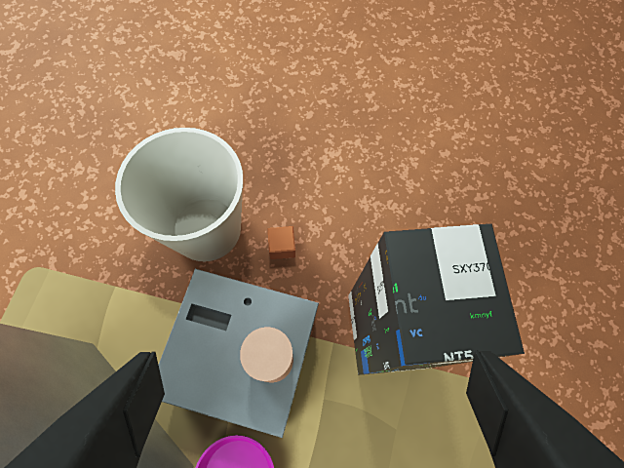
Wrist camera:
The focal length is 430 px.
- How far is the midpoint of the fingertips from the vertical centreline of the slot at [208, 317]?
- About 6.7 cm
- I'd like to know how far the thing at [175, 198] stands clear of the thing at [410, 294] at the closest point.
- About 8.4 cm
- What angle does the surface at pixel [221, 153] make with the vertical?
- About 9°
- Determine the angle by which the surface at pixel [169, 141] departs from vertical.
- About 8°
